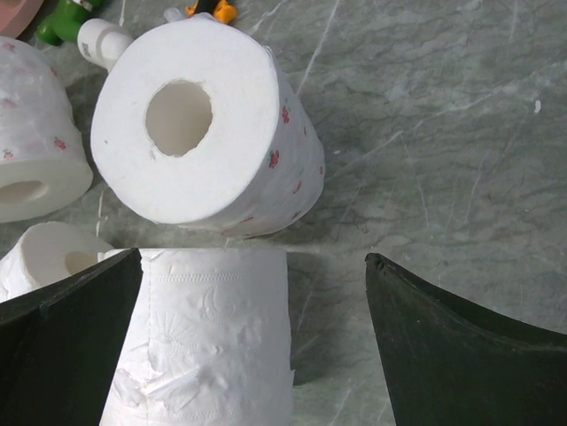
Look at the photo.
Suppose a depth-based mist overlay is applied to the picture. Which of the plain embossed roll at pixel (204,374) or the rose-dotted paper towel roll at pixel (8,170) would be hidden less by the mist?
the plain embossed roll

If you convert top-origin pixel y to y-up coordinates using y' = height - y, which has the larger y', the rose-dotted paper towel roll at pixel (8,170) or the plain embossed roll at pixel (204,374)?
the rose-dotted paper towel roll

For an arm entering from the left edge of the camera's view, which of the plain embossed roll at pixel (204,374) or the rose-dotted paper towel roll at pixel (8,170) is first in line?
the rose-dotted paper towel roll

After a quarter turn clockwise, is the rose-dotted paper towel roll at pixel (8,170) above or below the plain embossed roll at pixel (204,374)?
above

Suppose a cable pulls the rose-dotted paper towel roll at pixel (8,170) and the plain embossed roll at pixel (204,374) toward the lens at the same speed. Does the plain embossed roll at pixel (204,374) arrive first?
yes

